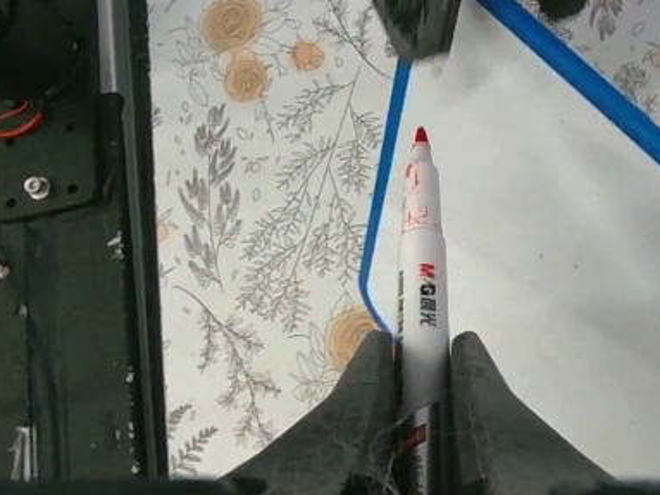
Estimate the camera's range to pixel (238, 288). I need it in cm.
42.6 cm
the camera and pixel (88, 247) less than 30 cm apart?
no
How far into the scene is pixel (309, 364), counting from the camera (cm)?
40.3 cm
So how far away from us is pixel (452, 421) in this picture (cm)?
11.4 cm
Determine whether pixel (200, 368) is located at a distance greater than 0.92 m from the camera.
no
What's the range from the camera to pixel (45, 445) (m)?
0.435 m
